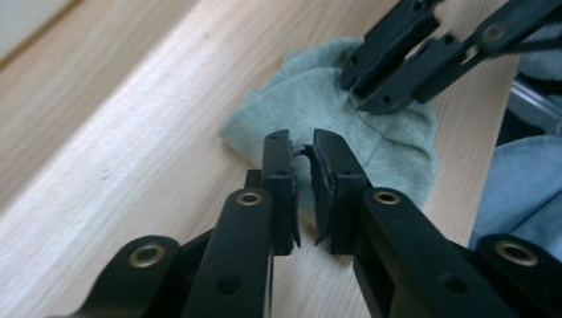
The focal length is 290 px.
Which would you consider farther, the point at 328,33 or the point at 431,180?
the point at 328,33

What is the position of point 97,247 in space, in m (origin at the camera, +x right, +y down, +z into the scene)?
(-0.070, 0.033, 0.108)

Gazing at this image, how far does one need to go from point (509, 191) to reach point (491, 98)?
0.453ft

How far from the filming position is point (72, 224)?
0.358 feet

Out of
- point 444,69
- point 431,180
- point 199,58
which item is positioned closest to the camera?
point 444,69

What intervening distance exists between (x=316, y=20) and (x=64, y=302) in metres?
0.169

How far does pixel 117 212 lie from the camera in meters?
0.113

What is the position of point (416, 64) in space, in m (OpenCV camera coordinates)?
(0.047, -0.033, 0.100)

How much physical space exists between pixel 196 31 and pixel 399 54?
0.097 meters

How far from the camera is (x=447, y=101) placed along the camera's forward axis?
0.154 m

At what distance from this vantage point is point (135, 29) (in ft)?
0.455

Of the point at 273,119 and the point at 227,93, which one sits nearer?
the point at 273,119

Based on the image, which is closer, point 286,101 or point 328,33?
point 286,101

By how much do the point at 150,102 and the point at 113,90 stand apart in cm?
1.7

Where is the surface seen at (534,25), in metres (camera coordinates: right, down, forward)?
(0.073, -0.038, 0.082)

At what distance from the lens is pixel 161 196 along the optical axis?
0.117 m

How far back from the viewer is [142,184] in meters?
0.117

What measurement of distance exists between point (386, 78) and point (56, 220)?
0.141m

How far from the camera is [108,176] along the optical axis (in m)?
0.116

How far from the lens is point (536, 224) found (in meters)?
0.222

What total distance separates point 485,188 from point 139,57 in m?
0.290

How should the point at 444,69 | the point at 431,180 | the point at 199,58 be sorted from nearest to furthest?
the point at 444,69, the point at 431,180, the point at 199,58

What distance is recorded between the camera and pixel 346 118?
12.0 cm
